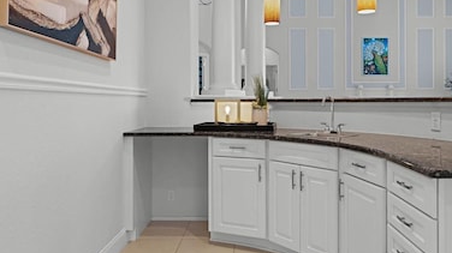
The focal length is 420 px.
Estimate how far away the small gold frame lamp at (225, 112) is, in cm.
352.7
